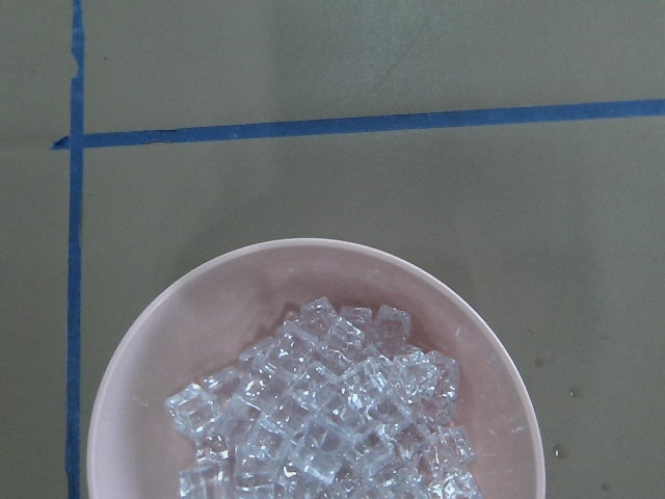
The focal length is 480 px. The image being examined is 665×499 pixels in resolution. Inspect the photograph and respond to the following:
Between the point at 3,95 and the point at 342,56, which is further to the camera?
the point at 3,95

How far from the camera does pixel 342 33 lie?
0.322 meters

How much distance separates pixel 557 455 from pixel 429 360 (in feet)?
0.367

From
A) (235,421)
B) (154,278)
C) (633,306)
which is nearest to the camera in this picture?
(235,421)

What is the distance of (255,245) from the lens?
22.0 centimetres

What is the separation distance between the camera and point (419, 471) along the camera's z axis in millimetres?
261

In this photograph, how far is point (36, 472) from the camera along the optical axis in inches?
12.91

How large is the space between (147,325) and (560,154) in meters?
0.262

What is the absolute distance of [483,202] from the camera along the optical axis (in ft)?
1.006

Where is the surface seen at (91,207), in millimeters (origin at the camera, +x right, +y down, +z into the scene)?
(-168, -28, 334)

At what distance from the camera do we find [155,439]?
26.3 cm

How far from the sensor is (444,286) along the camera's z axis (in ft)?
0.706

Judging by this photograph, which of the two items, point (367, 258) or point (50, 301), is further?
point (50, 301)

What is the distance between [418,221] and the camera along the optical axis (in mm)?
311

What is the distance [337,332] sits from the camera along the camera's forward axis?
0.273 m

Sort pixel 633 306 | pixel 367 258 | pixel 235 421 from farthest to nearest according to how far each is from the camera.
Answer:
pixel 633 306
pixel 235 421
pixel 367 258

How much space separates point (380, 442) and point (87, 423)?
0.207m

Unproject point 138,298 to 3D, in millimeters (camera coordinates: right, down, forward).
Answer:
(-133, 35, 327)

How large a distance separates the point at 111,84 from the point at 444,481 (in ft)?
1.091

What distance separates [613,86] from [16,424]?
45.7 centimetres

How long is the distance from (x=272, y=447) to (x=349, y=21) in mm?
271

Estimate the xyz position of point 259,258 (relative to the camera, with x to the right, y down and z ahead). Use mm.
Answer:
(-35, 5, 226)

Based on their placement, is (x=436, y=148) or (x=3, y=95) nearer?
(x=436, y=148)
